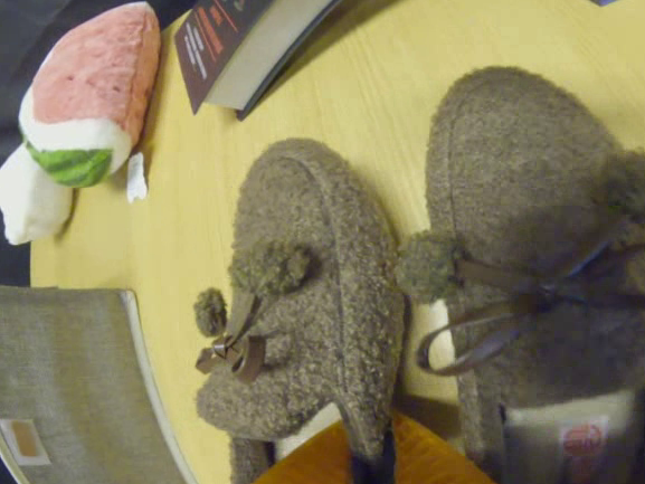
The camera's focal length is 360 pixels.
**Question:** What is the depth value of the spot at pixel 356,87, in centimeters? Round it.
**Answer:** 21 cm.

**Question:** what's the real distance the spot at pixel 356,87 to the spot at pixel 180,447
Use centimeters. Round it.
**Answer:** 35 cm.

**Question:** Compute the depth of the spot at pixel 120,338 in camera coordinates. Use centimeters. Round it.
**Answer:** 26 cm.

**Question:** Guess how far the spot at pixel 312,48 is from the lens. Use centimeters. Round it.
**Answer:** 24 cm.

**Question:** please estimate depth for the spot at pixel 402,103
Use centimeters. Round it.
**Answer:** 19 cm.

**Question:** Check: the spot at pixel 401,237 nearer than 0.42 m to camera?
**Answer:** Yes.

